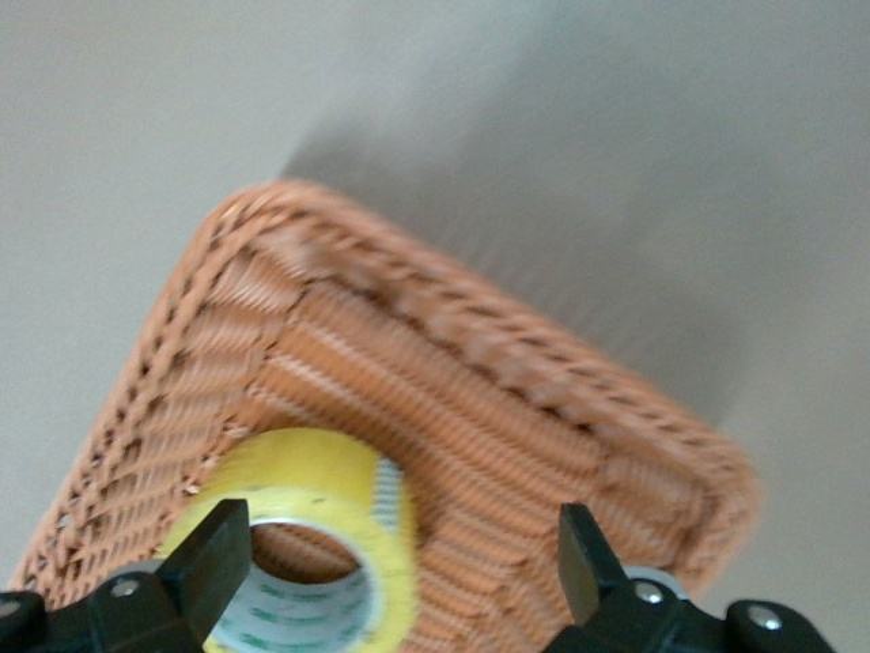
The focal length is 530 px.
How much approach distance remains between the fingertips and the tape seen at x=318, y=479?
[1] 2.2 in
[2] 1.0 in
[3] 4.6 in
[1] 2.2 in

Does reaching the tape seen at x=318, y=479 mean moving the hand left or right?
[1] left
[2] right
[1] left

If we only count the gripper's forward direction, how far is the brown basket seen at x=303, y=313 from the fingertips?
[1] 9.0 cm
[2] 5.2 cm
[1] 9.0 cm

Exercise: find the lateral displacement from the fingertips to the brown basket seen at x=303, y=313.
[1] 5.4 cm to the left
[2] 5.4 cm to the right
[1] 5.4 cm to the left

